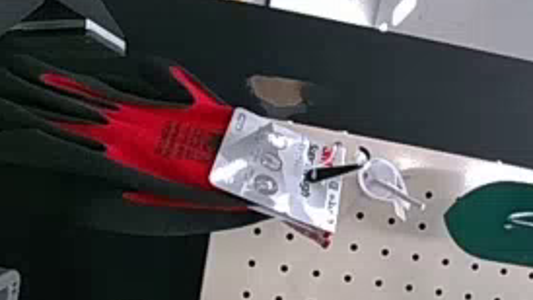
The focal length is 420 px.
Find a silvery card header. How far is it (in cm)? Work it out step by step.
Pixel: (279, 172)
Endpoints: (222, 147), (338, 192)
Size in pixels = √((338 - 222)² + (192 - 147)²) = 124 px
Real size ≈ 8.2 cm
Distance = focal length · real size / size in pixels = 420 · 8.2 / 124 = 27.8 cm
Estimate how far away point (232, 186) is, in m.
0.253
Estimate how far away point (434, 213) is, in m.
0.381
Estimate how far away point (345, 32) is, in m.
0.400
